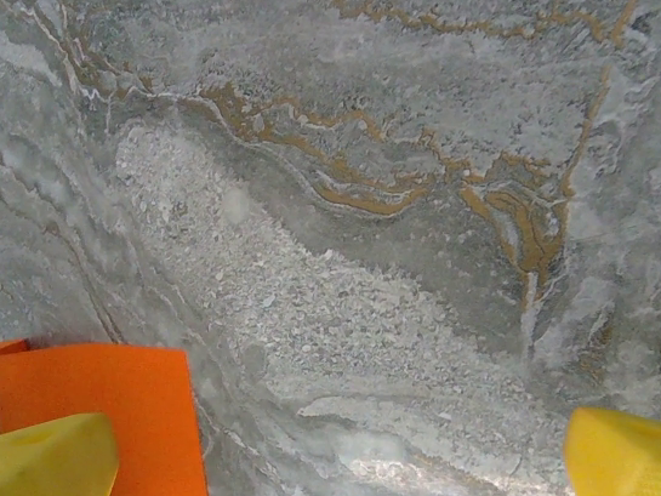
So is pixel (358, 87) further from the camera than 20 cm, would you say? no
Between pixel (636, 147) and pixel (624, 455), what's the distance? [centimetres] 6.5 cm
How much more depth does pixel (636, 147) have than pixel (624, 455)? [centimetres] 2.7 cm
In three-dimensional space, how far apart are pixel (358, 87) and pixel (568, 200)? [centimetres] 6.4 cm
Where along the depth axis is pixel (568, 200), counting from the camera? [centimetres] 11.1 cm
